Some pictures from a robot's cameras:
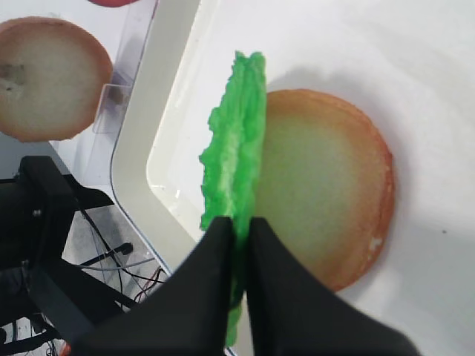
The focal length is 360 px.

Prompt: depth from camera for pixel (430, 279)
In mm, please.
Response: 155 mm.

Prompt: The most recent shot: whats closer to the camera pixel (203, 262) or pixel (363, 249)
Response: Pixel (203, 262).

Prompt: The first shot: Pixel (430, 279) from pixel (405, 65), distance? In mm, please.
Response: 92 mm.

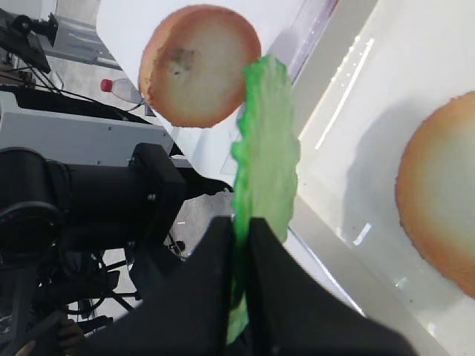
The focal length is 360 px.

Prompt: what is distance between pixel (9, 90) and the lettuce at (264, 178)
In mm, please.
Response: 994 mm.

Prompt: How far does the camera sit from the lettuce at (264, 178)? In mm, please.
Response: 133 mm.

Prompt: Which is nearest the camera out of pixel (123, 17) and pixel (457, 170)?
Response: Pixel (457, 170).

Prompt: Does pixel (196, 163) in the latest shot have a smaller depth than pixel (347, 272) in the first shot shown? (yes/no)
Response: No.

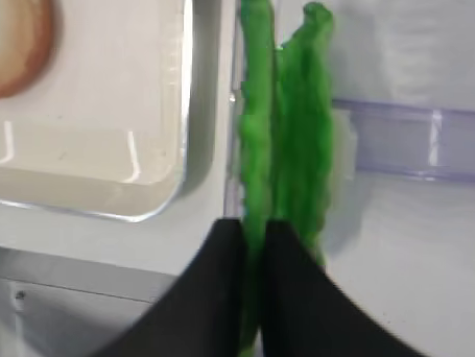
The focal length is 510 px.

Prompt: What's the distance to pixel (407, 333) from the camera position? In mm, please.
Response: 262 mm.

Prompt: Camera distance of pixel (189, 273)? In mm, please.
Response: 94 mm.

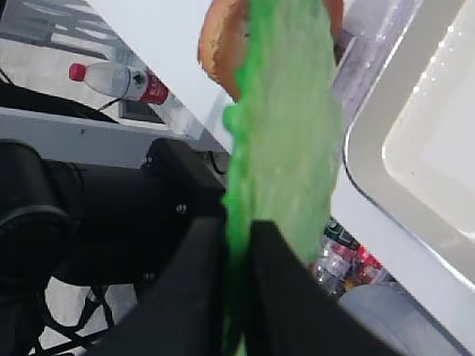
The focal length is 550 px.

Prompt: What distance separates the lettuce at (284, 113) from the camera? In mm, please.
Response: 130 mm.

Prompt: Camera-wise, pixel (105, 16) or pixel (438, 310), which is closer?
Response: Pixel (438, 310).

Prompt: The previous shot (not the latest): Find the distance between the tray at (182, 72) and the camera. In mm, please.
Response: 244 mm.

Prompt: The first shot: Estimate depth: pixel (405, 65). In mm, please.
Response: 157 mm.

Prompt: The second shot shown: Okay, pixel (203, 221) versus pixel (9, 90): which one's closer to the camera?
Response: Pixel (9, 90).

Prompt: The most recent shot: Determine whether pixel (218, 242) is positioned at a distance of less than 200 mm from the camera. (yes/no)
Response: Yes.

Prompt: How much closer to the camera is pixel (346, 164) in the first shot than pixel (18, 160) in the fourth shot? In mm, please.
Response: 254 mm.

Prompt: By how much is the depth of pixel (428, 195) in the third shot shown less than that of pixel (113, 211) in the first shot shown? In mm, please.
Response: 1898 mm.

